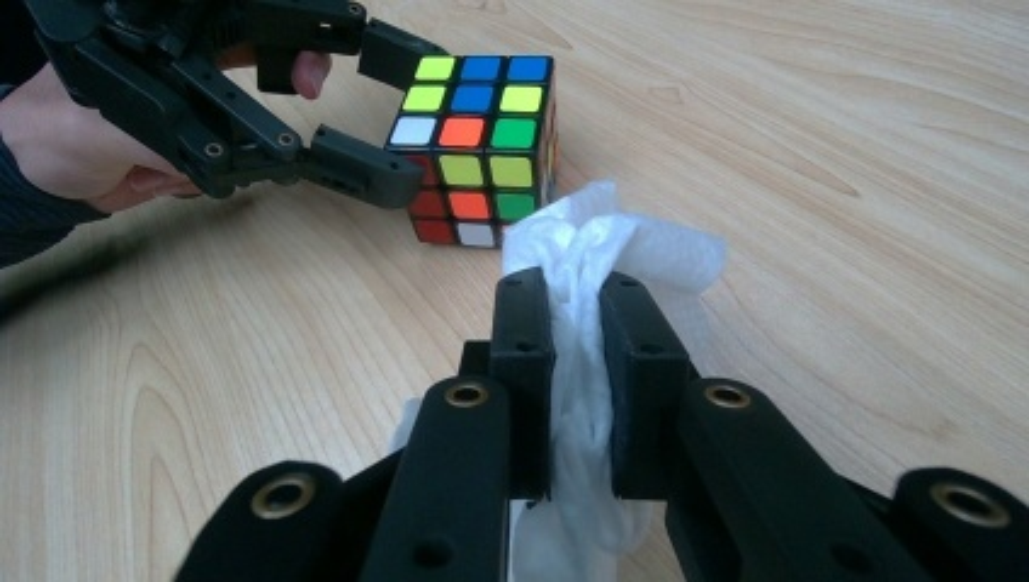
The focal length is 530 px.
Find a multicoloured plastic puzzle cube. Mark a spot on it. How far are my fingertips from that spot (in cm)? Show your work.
Where the fingertips would meet: pixel (555, 321), depth ≈ 11.2 cm
Multicoloured plastic puzzle cube: pixel (474, 127), depth ≈ 18.8 cm
Ahead = object depth − fingertip depth = 18.8 − 11.2 = 7.6 cm
Right of the fingertips ≈ -2.3 cm
Down from the fingertips ≈ -6.5 cm
Total distance = √(ahead² + right² + down²) = √(7.6² + (-2.3)² + (-6.5)²) = 10.3 cm
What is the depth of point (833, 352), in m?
0.171
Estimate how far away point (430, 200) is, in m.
0.208
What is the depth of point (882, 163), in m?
0.209
